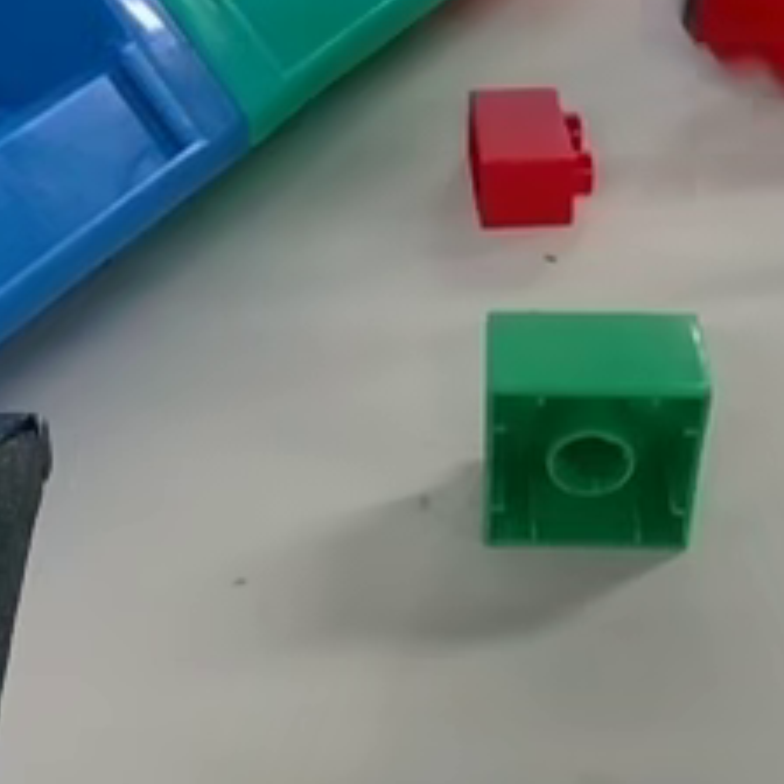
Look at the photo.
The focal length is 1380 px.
Compared with the spot now at the image centre, does the red block seen at (530, 148) slip out of the picture earlier or later when the camera turns left? -> Earlier
Would a line sliding down from the top of the photo reach the green brick seen at (600, 397) before the red block seen at (530, 148)? -> No
